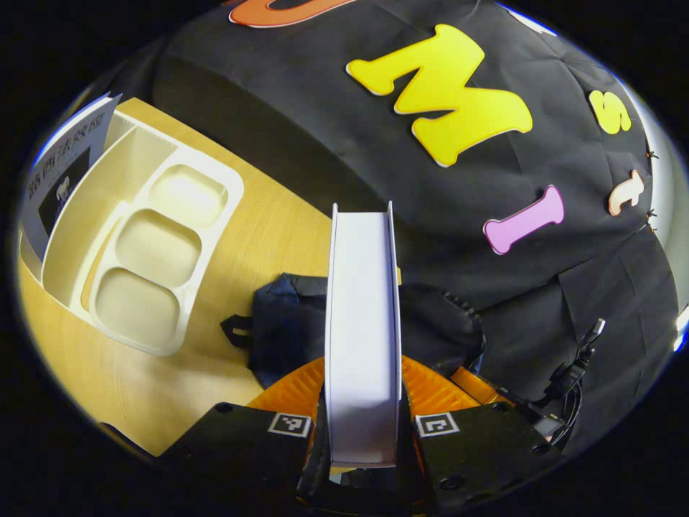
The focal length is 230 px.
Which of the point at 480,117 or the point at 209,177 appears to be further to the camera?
the point at 480,117

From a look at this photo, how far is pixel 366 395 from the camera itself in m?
0.087

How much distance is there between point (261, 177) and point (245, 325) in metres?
0.393

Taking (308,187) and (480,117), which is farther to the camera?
(308,187)

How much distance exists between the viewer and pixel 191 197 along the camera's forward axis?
0.193 metres

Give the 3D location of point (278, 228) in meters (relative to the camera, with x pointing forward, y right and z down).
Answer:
(0.500, -0.152, -0.076)

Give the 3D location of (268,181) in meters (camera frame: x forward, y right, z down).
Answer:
(0.529, -0.196, -0.221)

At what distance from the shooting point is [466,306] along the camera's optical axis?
10.28 inches

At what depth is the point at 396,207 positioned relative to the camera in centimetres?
57.8

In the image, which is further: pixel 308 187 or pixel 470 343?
pixel 308 187

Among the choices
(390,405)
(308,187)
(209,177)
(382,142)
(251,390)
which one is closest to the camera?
(390,405)

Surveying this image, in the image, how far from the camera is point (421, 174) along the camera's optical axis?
48.5cm

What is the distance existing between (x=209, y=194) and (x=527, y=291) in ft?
3.144

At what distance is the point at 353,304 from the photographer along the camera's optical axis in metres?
0.106

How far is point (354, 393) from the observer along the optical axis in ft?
0.287

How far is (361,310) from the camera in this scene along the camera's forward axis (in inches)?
4.11

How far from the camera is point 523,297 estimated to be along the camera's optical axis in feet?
2.062

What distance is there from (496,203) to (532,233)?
0.602 feet

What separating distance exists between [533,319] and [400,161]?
0.780 meters

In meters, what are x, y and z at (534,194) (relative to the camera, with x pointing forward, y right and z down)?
(0.445, 0.519, -0.209)

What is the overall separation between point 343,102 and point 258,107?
0.594 feet

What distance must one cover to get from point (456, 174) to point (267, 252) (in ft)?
1.564

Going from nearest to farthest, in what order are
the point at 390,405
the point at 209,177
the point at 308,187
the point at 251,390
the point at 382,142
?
1. the point at 390,405
2. the point at 209,177
3. the point at 251,390
4. the point at 382,142
5. the point at 308,187
